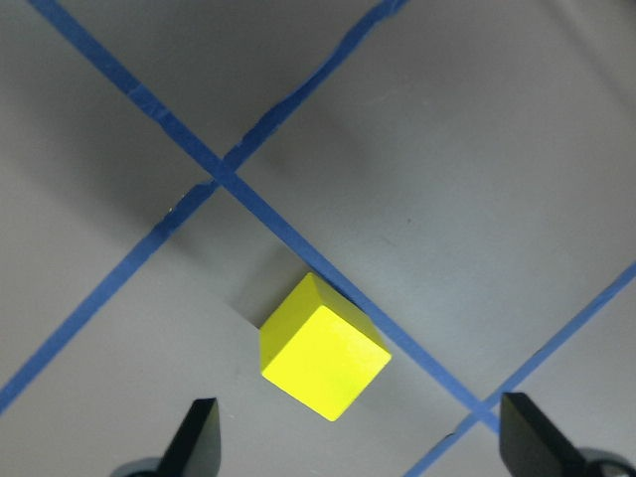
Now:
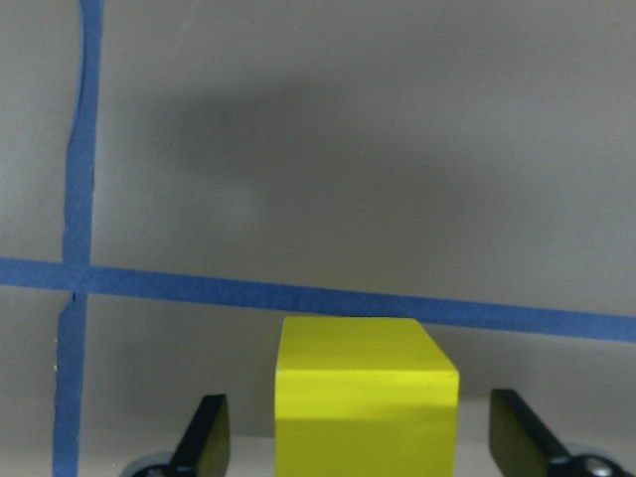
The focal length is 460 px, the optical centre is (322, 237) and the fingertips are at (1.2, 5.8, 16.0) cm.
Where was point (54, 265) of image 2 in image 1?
[215, 158]
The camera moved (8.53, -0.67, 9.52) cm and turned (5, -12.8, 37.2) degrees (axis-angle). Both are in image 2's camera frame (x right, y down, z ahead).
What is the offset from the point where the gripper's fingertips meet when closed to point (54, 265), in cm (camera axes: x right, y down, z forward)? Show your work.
Same point in image 1: (215, 158)
Lens distortion: small
Without the rotation = (215, 158) rotated by (-5, 12.8, -37.2) degrees = (301, 244)
Disparity in x = 301 - 54 = 247 px
Pixels from centre = 301 - 322 = -21 px
Depth = (focal length * move right - pixels from centre * move ahead) / disparity = (460 * 8.53 - (-21) * 9.52) / 247 = (3923.8 - (-199.92)) / 247 = 4123.72 / 247 = 16.7 cm
Right of the camera = (x - centre x) * depth / focal length = (54 - 322) * 16.7 / 460 = -9.7 cm
Down from the camera = (y - centre y) * depth / focal length = (265 - 237) * 16.7 / 460 = 1.0 cm
From the fingertips = (right, down, depth) - fingertips = (-9.7, 1.0, 16.7) - (1.2, 5.8, 16.0) = (-10.9, -4.8, 0.7) cm
If I closed now, would that point be between the fingertips? no
